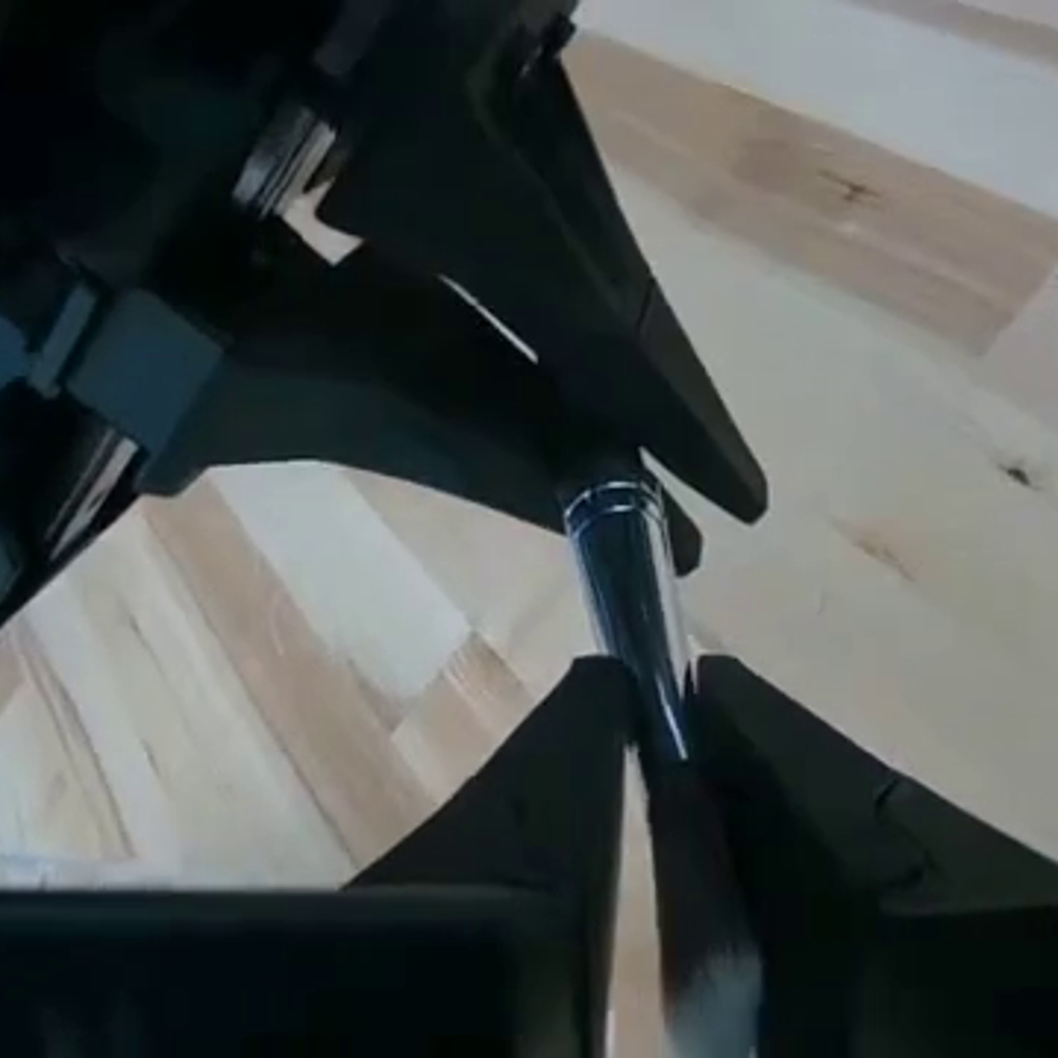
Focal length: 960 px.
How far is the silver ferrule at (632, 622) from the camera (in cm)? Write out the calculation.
Physical size ≈ 1.0 cm
Opposite edges: (595, 630), (678, 613)
Size in the image = √((678 - 595)² + (630 - 613)²) = 85 px
Depth = focal length × physical size / size in the image = 960 × 1.0 / 85 = 11.3 cm
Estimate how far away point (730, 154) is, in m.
0.284
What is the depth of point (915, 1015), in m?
0.053
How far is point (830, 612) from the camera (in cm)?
22.8
